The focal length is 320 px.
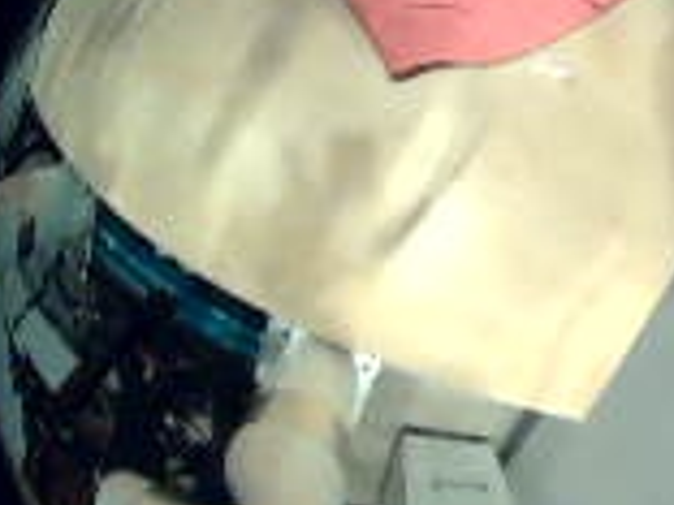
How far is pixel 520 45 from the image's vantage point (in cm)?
24.6

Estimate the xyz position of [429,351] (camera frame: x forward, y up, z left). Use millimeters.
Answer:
(340, -106, -91)

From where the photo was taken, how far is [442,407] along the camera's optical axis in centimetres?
113.3

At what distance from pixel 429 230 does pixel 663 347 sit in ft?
2.584

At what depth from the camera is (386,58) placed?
0.268m

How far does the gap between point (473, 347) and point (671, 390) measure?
0.669 meters

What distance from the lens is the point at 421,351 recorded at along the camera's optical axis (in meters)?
0.342

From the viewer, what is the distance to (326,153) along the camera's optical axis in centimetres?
31.6

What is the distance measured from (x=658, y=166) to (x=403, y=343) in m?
0.354

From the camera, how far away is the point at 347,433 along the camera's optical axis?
293mm

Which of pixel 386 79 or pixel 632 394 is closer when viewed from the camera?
pixel 386 79

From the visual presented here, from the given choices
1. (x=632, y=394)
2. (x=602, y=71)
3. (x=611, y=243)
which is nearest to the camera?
(x=602, y=71)

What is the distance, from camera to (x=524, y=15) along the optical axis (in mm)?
237

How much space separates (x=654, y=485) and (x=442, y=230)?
0.826m

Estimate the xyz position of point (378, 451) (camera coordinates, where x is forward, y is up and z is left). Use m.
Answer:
(1.263, -0.786, -0.082)

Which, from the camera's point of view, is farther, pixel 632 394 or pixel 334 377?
pixel 632 394

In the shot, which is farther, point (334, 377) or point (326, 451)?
point (334, 377)

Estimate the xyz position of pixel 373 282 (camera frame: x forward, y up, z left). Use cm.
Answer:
(33.4, -2.9, -3.5)

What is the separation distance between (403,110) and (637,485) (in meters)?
0.962

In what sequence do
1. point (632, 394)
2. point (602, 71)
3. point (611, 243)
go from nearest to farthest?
point (602, 71) < point (611, 243) < point (632, 394)

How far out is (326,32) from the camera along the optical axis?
0.293m

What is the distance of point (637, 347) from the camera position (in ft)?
1.993

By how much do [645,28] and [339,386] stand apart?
1.638 feet
